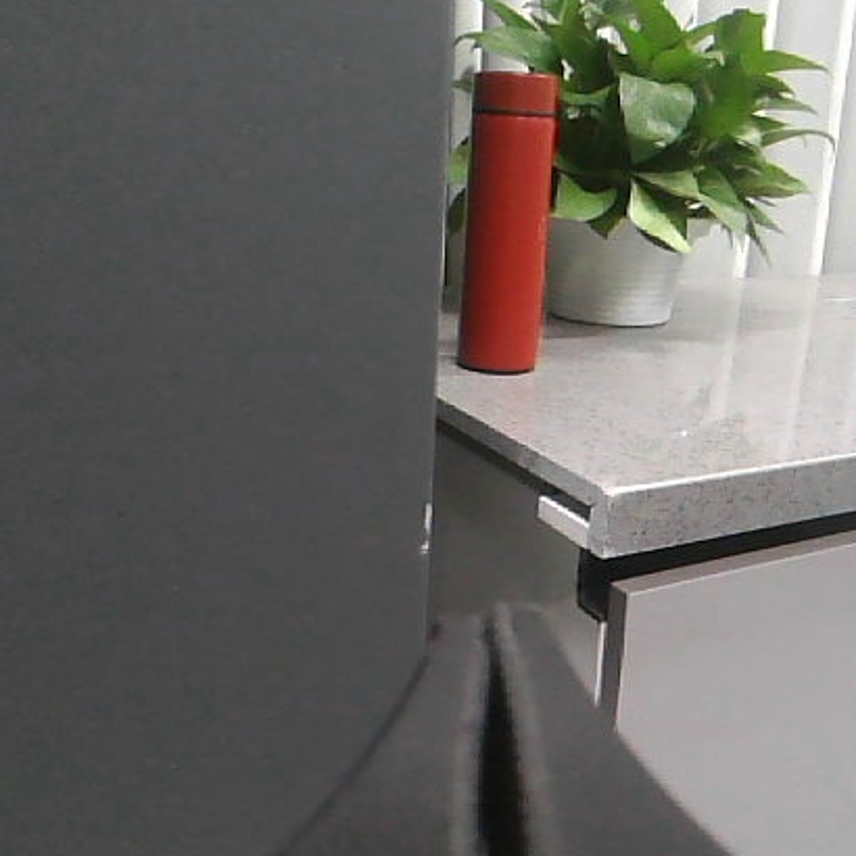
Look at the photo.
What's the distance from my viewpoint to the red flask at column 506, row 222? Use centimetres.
Roughly 85.8 centimetres from the viewpoint.
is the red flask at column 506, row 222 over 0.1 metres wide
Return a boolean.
false
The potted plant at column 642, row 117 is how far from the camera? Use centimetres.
About 96.9 centimetres.
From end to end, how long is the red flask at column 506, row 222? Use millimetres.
Estimated 252 millimetres.
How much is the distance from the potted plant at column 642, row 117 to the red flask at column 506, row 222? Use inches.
Looks like 8.2 inches.
